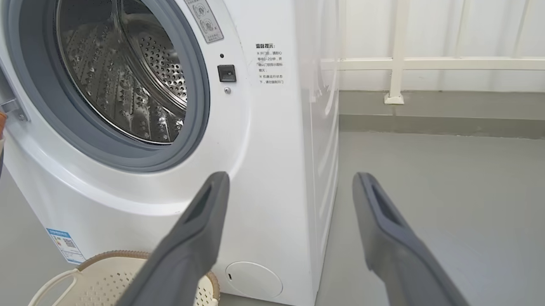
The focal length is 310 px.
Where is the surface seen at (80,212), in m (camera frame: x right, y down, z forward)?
(-0.346, 0.107, 0.575)

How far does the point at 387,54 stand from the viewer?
101.2 cm

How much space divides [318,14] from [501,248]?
0.595m

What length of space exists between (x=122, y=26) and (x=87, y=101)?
0.280 metres

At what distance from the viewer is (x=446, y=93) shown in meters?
1.111

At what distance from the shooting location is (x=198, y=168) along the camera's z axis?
46.1cm

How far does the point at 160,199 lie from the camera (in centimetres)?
51.8

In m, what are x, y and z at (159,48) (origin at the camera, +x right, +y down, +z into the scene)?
(-0.277, -0.256, 0.753)

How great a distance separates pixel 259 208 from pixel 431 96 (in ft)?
3.031

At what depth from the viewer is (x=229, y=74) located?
0.366 m

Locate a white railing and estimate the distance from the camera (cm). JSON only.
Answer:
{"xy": [510, 64], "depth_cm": 92.0}

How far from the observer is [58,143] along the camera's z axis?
0.518m

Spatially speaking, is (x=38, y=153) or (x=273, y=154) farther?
(x=38, y=153)

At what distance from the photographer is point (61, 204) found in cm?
57.8

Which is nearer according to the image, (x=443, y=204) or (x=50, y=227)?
(x=50, y=227)

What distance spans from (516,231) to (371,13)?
714 millimetres

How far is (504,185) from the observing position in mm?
768

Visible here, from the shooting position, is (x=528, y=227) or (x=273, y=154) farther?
(x=528, y=227)
